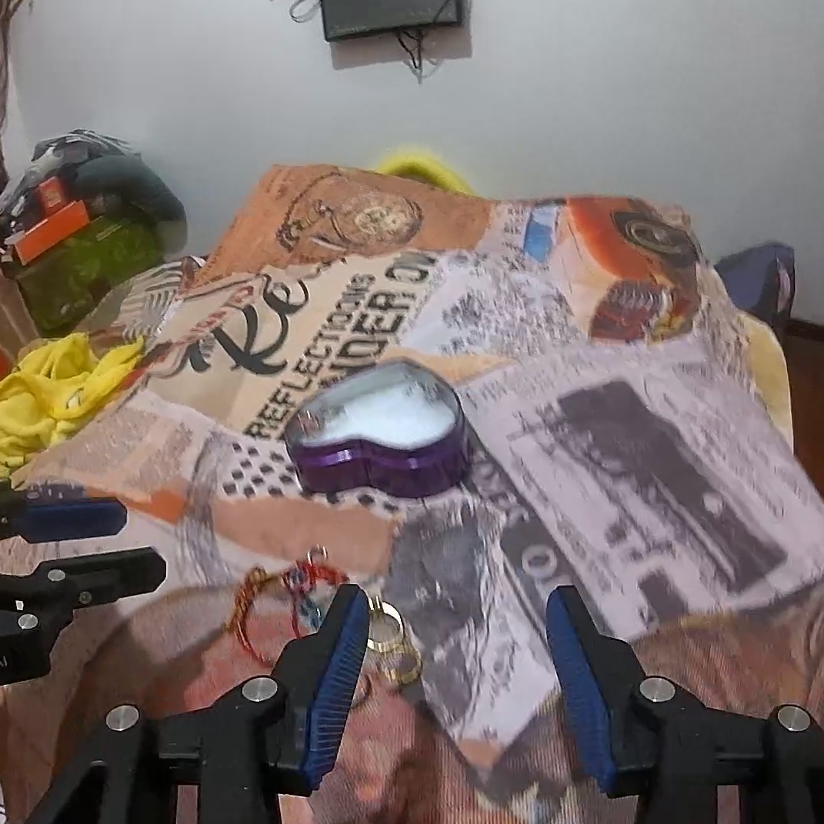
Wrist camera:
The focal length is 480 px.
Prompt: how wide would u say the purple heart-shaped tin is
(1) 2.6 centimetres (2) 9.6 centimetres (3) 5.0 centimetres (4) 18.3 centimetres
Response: (2)

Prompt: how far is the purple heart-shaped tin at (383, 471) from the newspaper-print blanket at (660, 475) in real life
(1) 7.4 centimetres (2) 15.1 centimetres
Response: (2)

